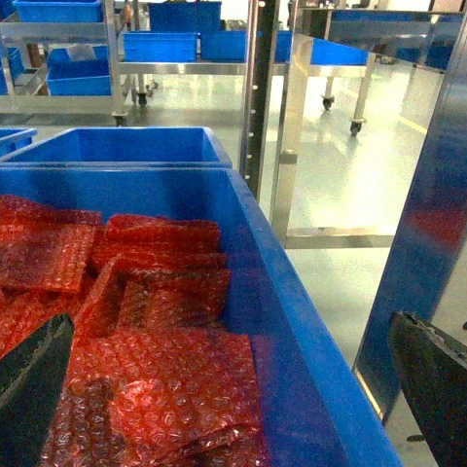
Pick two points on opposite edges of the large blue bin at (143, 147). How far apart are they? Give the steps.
Real size ≈ 34.1 cm
Endpoints: (26, 147), (222, 147)
Size in pixels = 222 - 26 = 196 px
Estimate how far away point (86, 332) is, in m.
0.308
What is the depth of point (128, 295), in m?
0.392
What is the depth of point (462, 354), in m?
0.085
